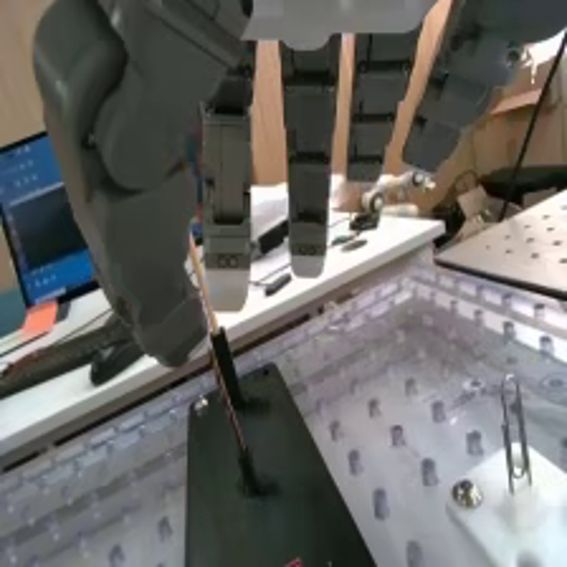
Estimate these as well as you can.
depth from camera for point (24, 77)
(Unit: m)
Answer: 2.214
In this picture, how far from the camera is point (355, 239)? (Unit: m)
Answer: 0.796
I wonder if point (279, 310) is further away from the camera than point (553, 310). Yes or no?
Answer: yes
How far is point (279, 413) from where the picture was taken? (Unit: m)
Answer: 0.209
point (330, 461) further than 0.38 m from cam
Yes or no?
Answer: no
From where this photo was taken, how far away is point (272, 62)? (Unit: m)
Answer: 2.384
